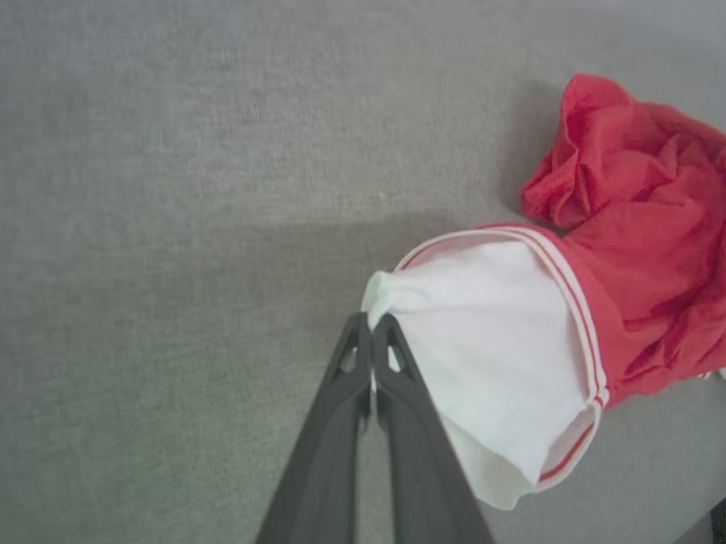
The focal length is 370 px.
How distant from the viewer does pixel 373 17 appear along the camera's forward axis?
0.697ft

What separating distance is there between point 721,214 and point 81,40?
1.105 ft

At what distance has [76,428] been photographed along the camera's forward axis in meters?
0.139

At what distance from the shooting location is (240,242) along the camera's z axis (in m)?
0.164

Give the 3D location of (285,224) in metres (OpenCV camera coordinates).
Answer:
(-0.036, -0.022, 0.171)

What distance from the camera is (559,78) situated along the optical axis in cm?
25.8

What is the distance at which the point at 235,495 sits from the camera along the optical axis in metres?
0.153

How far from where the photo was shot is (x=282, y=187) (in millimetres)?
173

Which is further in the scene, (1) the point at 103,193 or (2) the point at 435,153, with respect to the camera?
(2) the point at 435,153

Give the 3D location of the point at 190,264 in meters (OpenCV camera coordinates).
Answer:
(-0.072, -0.003, 0.157)

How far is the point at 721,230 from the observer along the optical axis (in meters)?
0.192

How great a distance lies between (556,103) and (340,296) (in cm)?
21.1

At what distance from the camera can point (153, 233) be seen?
0.154 m

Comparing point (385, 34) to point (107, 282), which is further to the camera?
point (385, 34)

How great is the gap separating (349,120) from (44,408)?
177 mm

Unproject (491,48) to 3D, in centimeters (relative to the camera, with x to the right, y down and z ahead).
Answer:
(8.7, -15.2, 24.1)

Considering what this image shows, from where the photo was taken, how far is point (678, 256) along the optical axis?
0.632 ft

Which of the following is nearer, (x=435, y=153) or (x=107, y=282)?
(x=107, y=282)

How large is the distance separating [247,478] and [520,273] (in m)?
0.140

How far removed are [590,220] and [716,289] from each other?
7.6 centimetres

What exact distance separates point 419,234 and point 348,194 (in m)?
0.042
